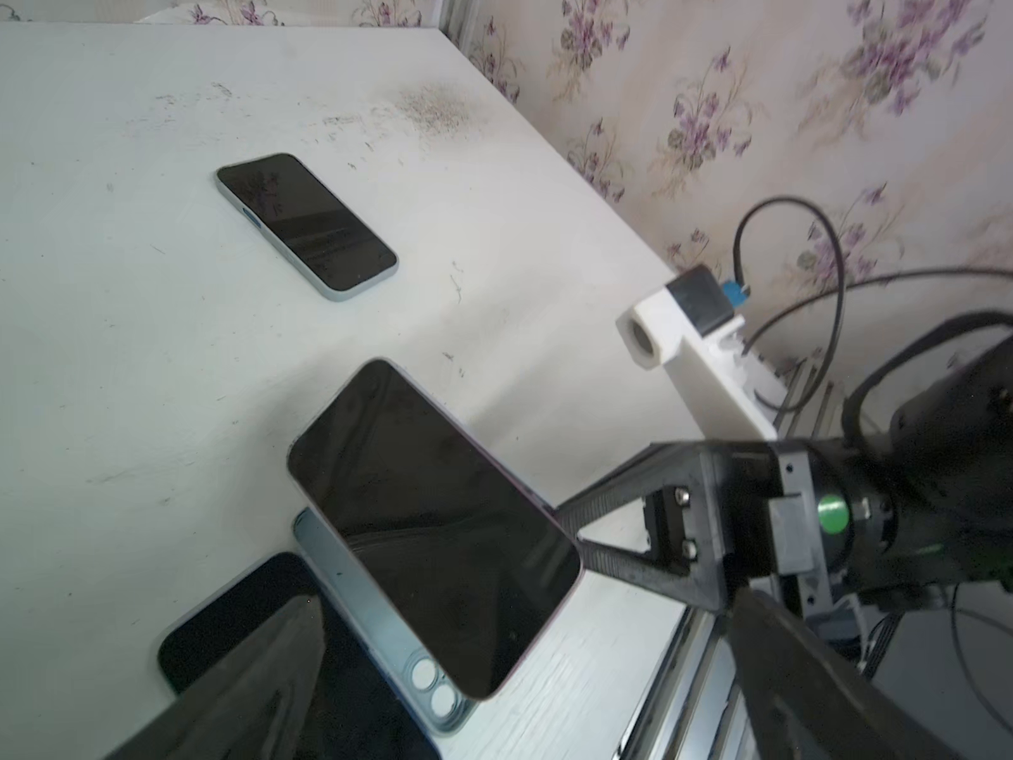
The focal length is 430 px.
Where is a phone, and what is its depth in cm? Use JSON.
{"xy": [322, 239], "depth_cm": 35.8}
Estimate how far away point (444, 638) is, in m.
0.177
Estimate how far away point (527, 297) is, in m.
0.440
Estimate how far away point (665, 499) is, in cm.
20.2
